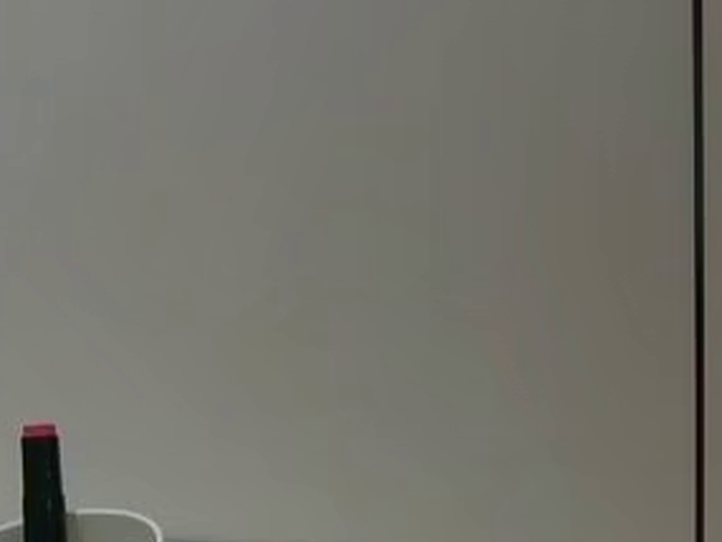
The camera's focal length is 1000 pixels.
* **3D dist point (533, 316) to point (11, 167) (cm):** 29.7
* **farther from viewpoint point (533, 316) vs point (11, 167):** point (11, 167)
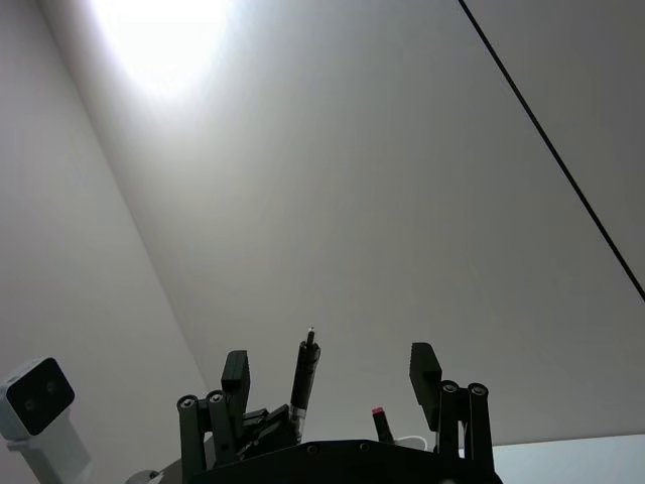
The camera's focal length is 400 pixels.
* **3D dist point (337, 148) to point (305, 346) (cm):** 40.9
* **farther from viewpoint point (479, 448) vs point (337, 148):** point (337, 148)
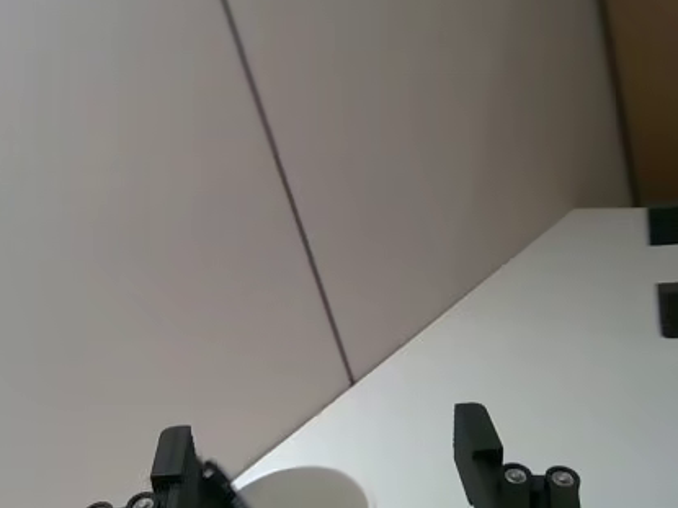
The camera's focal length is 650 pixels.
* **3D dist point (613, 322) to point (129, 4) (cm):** 47.3
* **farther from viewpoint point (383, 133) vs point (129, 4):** point (383, 133)
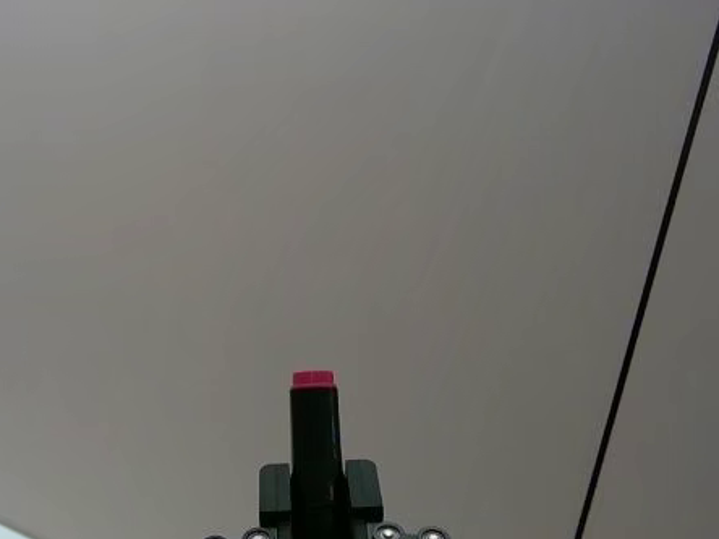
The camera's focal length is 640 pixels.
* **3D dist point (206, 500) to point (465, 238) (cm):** 26.7
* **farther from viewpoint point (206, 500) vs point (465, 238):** point (206, 500)
